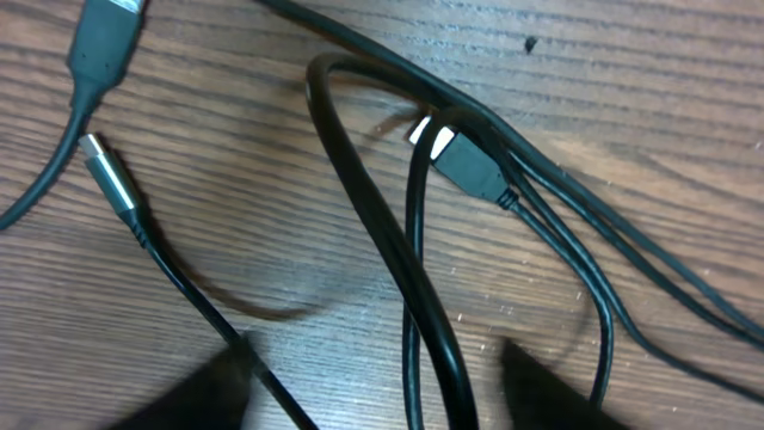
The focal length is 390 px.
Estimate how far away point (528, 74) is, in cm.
14.1
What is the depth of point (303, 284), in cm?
15.8
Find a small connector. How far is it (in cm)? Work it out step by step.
Position in the image: (462, 163)
Edges: (461, 187), (486, 154)
Size in the image = sqrt((486 - 461)^2 + (187 - 154)^2) = 41 px
True size ≈ 1.5 cm
Depth = focal length * true size / size in the image = 390 * 1.5 / 41 = 14.3 cm
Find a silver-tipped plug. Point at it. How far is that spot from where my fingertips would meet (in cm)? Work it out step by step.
Where the fingertips would meet: at (379, 352), depth ≈ 9.5 cm
Silver-tipped plug: at (104, 166), depth ≈ 13.4 cm
Forward = object depth - fingertip depth = 13.4 - 9.5 = 3.9 cm
Right of the fingertips ≈ -9.6 cm
Down from the fingertips ≈ -5.1 cm
Distance = sqrt(forward^2 + right^2 + down^2) = sqrt(3.9^2 + (-9.6)^2 + (-5.1)^2) = 11.5 cm
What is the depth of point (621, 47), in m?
0.140
